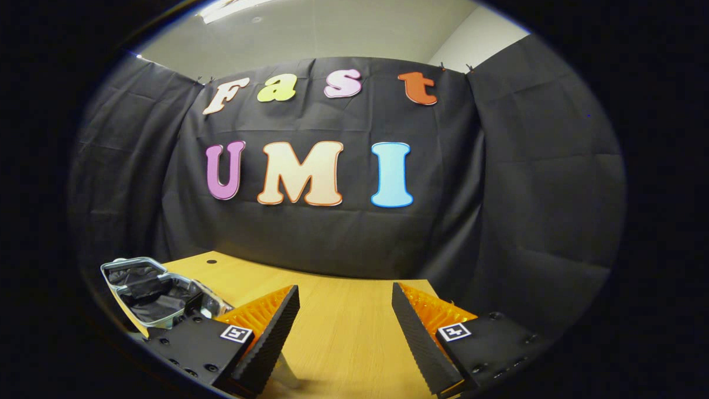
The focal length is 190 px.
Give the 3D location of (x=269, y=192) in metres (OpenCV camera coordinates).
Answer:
(-0.367, -0.036, 0.756)

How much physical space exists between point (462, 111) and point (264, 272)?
1.317 meters

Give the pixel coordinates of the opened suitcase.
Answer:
(154, 292)

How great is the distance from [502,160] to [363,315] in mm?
909

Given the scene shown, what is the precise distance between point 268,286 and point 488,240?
971 mm

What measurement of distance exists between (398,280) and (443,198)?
45.0cm

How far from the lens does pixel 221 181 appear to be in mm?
755

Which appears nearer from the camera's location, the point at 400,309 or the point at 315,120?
the point at 400,309

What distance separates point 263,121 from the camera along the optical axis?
0.794m

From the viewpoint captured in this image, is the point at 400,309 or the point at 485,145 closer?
the point at 400,309

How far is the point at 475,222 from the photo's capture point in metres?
0.775

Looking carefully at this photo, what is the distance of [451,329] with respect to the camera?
64 mm

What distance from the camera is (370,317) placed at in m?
0.461

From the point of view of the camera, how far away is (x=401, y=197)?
2.496 ft

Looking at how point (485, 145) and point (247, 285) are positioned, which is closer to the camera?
point (247, 285)

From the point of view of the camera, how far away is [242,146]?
72.4 cm

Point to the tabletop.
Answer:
(336, 339)

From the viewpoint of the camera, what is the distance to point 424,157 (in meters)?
0.777

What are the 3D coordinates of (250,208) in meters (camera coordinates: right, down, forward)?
(-0.468, 0.046, 0.754)
